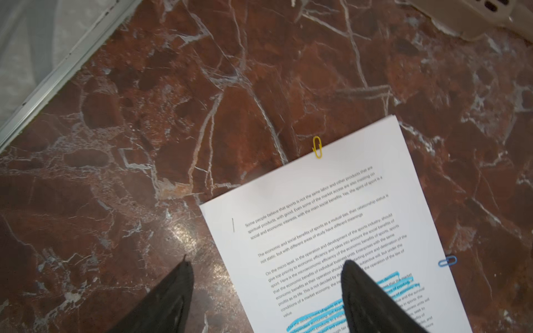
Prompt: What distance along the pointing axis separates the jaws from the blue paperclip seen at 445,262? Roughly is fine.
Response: The approach-axis offset between the TCP and the blue paperclip seen at 445,262 is 7 cm.

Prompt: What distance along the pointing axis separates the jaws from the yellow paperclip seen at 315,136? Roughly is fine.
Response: The approach-axis offset between the TCP and the yellow paperclip seen at 315,136 is 11 cm.

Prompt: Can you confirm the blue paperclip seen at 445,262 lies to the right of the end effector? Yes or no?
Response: Yes

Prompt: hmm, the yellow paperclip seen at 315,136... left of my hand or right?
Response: To grasp the yellow paperclip seen at 315,136, the jaws have to slide right.

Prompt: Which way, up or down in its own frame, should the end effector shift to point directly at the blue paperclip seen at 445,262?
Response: To aim directly at the blue paperclip seen at 445,262, the end effector must shift, in its own frame, down.

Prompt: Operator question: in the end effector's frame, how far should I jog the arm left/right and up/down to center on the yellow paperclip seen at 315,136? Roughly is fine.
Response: The in-plane displacement from the gripper axis to the yellow paperclip seen at 315,136 amounts to 5 cm right and 3 cm up.

